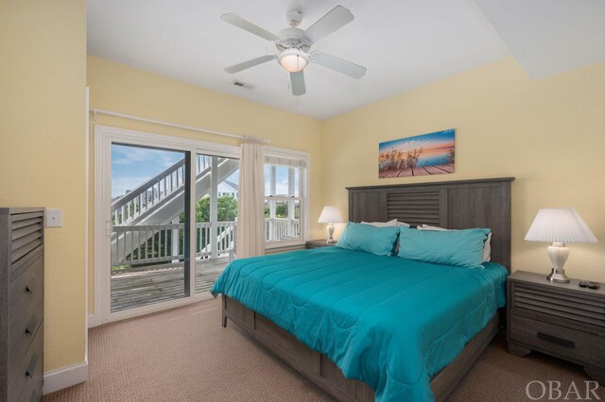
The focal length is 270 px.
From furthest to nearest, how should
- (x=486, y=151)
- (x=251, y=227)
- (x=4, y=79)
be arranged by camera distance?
(x=251, y=227), (x=486, y=151), (x=4, y=79)

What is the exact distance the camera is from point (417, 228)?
3.08 m

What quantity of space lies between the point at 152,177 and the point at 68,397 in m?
2.66

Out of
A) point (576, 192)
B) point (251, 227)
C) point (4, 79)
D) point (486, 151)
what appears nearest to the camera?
point (4, 79)

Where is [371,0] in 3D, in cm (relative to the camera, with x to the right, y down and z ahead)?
(51, -149, 201)

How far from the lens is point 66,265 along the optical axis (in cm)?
187

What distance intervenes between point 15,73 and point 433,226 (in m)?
3.92

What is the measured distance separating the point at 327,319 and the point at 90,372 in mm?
1907

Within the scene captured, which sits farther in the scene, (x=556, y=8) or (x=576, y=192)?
(x=576, y=192)

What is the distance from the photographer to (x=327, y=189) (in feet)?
15.9

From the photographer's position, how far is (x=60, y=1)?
182 cm

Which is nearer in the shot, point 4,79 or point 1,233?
point 1,233

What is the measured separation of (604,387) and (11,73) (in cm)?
443

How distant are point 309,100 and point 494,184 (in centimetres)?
259

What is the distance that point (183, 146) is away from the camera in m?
3.40

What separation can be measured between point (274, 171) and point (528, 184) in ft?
10.7

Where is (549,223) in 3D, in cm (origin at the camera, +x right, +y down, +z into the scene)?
(201, 18, 220)

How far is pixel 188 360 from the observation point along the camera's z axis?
7.23 ft

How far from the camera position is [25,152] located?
1.72m

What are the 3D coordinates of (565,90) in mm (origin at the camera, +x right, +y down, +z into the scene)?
(2438, -1029, 2498)

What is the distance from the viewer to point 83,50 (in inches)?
75.5

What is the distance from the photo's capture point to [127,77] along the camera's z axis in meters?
3.00

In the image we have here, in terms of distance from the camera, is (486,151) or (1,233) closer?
(1,233)
